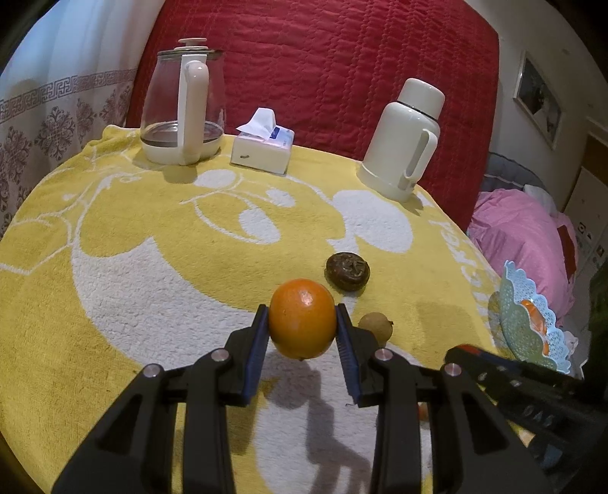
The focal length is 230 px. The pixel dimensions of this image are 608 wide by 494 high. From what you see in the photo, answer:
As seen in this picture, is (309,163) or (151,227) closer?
(151,227)

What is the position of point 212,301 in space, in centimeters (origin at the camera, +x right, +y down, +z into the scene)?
(-6.9, 3.9, 16.8)

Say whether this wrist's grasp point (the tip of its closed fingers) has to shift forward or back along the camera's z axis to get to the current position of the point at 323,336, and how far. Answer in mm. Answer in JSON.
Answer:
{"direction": "back", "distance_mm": 26}

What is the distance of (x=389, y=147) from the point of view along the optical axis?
0.38 m

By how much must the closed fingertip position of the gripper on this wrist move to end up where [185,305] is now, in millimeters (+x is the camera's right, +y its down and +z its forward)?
(-87, 6, 27)

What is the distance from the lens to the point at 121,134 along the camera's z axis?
0.28 m

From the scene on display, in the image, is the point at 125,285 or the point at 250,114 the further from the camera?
the point at 250,114

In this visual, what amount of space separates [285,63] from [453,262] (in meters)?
0.85

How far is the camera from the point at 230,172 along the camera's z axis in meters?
0.32

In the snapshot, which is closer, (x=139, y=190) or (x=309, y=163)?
(x=139, y=190)

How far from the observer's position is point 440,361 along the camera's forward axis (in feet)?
0.57

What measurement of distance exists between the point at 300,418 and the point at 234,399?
0.267ft

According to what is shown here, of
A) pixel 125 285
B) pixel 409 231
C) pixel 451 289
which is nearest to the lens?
pixel 125 285

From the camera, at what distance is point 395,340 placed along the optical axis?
0.603ft

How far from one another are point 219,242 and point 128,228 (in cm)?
10.0

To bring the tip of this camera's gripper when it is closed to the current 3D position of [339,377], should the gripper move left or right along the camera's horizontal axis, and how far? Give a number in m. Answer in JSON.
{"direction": "right", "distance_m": 0.027}

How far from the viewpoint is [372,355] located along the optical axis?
7.7 cm

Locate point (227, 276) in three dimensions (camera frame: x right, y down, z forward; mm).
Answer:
(-63, 21, 190)

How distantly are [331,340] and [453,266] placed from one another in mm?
294

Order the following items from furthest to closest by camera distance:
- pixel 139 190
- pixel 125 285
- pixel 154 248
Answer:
pixel 139 190 > pixel 154 248 > pixel 125 285

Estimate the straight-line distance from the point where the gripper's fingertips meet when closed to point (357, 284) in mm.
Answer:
92

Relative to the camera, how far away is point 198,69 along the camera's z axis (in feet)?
0.66

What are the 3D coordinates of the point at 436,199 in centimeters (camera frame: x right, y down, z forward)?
(65.9, -25.3, 99.2)

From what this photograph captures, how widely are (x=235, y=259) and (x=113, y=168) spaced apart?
0.26 metres

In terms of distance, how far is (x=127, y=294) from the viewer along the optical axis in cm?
14.4

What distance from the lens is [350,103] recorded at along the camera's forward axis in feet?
2.52

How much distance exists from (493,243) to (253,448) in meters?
1.41
